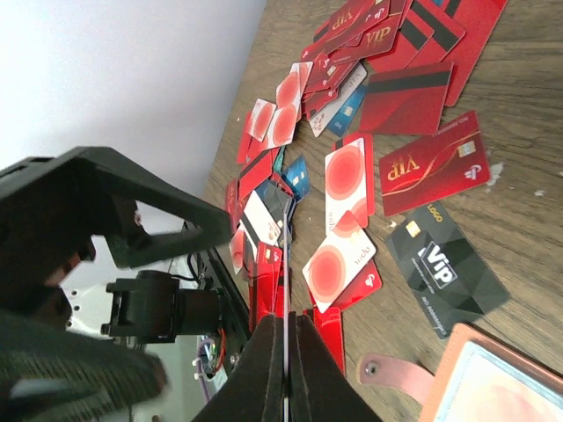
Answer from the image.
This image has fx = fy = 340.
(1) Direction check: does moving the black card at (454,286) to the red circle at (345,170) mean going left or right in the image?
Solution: Left.
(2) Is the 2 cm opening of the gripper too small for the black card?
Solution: Yep.
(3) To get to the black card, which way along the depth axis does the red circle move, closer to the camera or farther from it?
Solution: Closer.
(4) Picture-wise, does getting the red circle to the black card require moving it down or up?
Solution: Down.
